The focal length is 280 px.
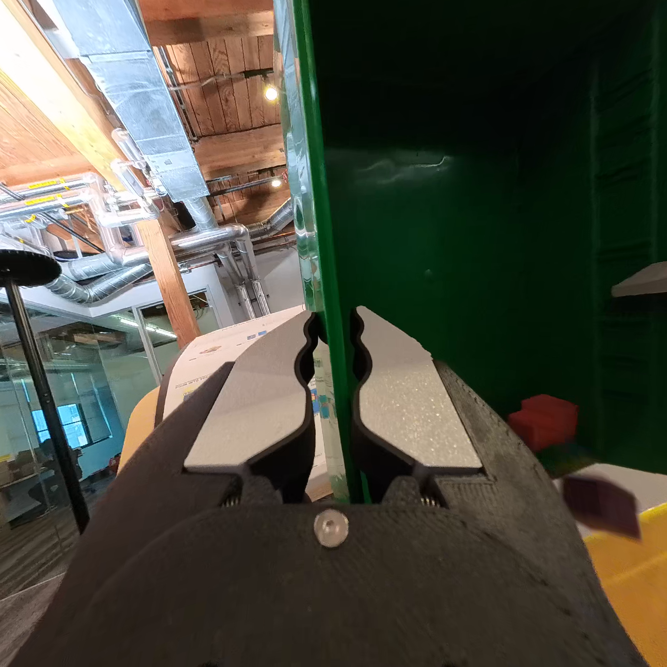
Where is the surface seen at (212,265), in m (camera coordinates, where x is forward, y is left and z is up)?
(3.967, 1.716, 0.968)

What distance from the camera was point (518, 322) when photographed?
0.224 metres

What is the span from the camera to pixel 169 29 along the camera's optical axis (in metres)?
1.653

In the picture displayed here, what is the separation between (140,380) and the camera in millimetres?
4410

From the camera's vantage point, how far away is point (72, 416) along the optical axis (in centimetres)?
404.3

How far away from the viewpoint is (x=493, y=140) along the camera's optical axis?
211 millimetres

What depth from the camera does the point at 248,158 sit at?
289.8 centimetres

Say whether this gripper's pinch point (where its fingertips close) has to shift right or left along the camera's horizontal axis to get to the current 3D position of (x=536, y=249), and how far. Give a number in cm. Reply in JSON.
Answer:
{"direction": "right", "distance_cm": 15.6}

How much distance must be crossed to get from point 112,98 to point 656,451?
2295 mm

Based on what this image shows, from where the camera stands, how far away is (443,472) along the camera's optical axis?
0.062m

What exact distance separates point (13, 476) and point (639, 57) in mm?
6607

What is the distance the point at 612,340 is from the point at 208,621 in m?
0.252

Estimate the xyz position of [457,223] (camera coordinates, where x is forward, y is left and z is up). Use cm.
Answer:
(20.6, -9.2, 8.1)

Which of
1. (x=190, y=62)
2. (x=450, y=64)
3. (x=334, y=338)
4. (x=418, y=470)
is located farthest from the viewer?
(x=190, y=62)

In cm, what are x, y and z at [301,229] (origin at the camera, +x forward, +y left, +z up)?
(12.9, 1.5, 4.8)

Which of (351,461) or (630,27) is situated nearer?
(351,461)

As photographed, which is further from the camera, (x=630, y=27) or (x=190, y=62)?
(x=190, y=62)

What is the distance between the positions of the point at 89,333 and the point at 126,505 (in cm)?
494.5

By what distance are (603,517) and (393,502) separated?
229mm

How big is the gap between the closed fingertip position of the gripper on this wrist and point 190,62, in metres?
3.143

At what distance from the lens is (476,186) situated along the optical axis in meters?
0.209

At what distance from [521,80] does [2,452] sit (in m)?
6.540

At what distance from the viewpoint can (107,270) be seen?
3084 millimetres

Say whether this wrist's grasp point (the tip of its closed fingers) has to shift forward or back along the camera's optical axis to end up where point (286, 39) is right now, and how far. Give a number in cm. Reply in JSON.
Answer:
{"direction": "back", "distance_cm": 3.0}

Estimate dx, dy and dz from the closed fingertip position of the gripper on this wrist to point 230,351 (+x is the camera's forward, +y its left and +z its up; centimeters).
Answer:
(31.6, 16.9, -4.0)

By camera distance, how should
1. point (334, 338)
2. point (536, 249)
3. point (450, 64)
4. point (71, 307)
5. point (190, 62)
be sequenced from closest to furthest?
point (334, 338) → point (450, 64) → point (536, 249) → point (190, 62) → point (71, 307)

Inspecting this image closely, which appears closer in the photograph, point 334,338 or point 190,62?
point 334,338
